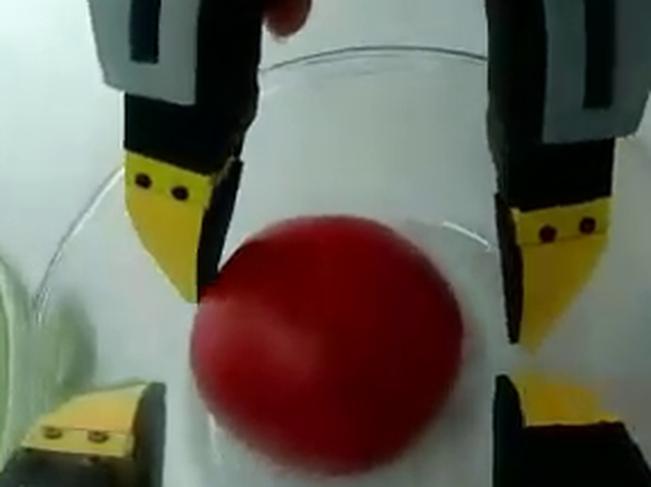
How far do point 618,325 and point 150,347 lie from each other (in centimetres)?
16.8

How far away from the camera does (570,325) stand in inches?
5.81

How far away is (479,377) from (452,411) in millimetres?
14

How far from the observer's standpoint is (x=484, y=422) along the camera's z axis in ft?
0.460

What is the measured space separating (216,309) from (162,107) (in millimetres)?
52

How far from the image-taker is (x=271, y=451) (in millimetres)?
112

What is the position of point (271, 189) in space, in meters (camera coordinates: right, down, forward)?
(-0.022, -0.021, 0.188)

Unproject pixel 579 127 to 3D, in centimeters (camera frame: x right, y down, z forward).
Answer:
(4.8, -2.1, 8.0)

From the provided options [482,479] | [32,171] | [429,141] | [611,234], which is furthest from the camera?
[32,171]

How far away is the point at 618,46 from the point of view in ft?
0.225

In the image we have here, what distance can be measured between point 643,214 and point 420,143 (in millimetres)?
96

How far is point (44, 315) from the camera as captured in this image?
0.180 meters

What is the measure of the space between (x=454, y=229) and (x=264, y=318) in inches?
3.47

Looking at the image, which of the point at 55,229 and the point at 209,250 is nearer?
the point at 209,250

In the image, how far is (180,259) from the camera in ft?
0.389

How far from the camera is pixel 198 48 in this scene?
0.270 ft

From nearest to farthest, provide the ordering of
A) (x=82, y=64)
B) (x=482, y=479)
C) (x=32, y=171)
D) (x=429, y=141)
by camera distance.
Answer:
(x=482, y=479) < (x=429, y=141) < (x=32, y=171) < (x=82, y=64)

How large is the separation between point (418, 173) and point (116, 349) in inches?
5.31

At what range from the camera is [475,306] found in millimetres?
157

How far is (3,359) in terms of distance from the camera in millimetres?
171

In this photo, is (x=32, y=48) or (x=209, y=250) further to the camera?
(x=32, y=48)

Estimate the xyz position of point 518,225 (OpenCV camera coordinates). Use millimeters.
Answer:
(41, -3, 96)
